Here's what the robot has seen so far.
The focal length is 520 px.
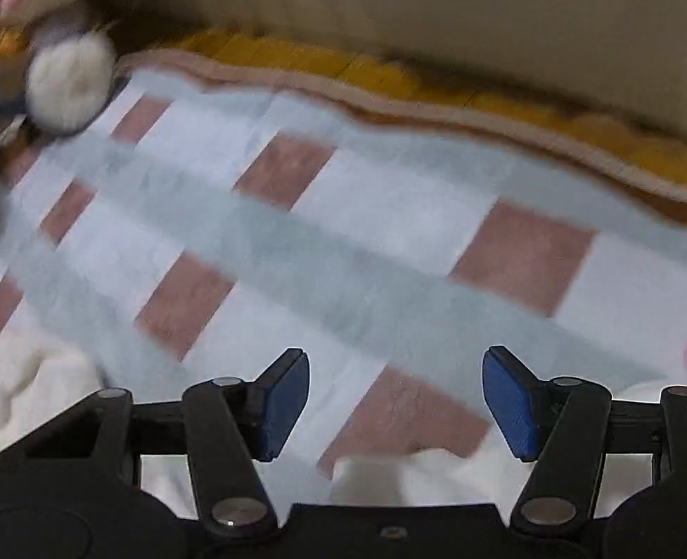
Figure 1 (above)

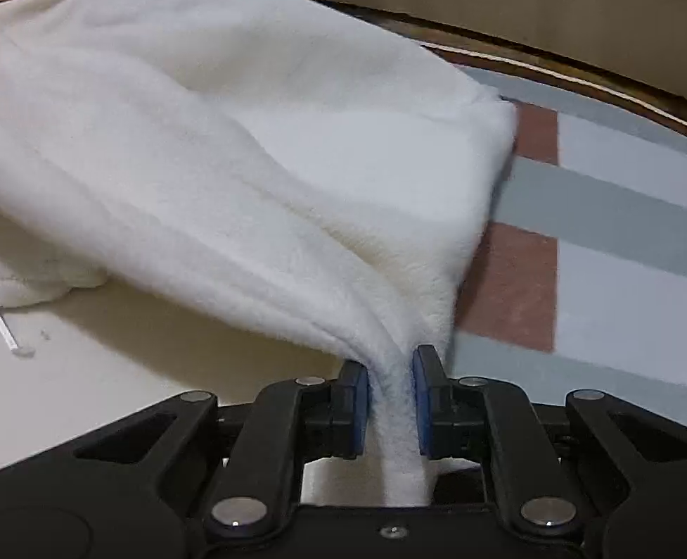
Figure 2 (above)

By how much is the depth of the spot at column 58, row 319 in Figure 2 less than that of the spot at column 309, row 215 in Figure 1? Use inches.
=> 6.9
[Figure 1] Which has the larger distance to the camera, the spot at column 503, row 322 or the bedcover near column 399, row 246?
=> bedcover near column 399, row 246
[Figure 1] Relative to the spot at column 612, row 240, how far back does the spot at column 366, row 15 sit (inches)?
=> 5.9
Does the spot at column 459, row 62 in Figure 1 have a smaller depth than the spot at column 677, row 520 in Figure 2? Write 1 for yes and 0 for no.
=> 0
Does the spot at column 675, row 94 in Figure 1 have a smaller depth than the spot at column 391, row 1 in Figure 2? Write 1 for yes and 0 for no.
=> 1
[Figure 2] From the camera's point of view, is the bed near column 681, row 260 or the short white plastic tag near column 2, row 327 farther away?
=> bed
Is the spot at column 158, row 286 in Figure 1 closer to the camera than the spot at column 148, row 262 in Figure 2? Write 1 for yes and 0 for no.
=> 0
